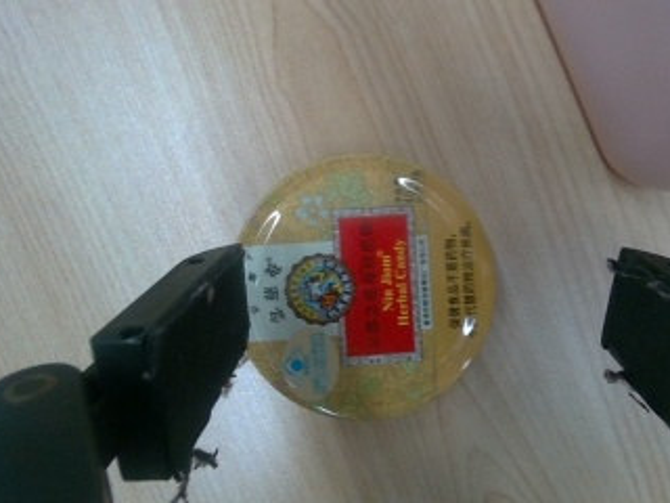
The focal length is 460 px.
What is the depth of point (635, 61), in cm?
11.1
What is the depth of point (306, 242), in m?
0.12
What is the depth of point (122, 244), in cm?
13.6
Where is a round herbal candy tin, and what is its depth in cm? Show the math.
Position in the image: (369, 265)
Opposite edges: (358, 157), (381, 415)
Size in the image = sqrt((381 - 358)^2 + (415 - 157)^2) = 259 px
Physical size: about 6.8 cm
Distance = focal length * physical size / size in the image = 460 * 6.8 / 259 = 12.1 cm
